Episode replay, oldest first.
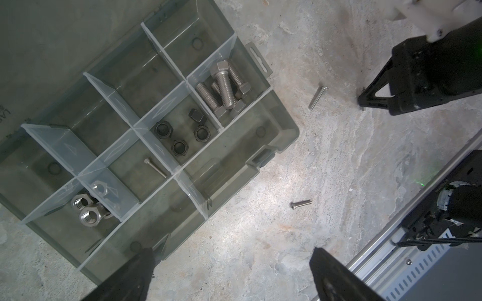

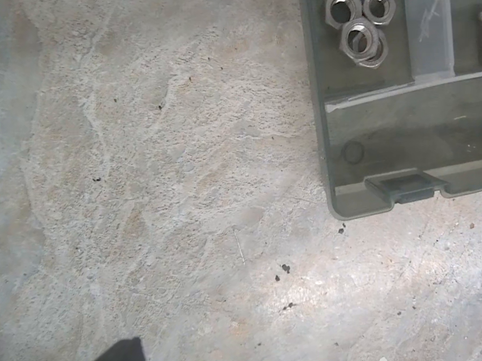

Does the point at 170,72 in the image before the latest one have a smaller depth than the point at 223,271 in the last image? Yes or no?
yes
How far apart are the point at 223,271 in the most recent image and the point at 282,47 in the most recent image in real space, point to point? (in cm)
~14.7cm
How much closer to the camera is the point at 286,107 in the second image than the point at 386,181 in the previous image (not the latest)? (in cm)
5.9cm
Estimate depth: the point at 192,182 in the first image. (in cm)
~24.8cm
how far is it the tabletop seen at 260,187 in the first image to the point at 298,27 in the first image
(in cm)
~23.0cm
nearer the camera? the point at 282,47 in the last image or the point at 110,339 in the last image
the point at 282,47 in the last image
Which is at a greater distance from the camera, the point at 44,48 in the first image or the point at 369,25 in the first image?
the point at 369,25 in the first image
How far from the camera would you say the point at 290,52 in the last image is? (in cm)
~24.1cm
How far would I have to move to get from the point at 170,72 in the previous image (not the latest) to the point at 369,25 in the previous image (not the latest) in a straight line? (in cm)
~31.5cm
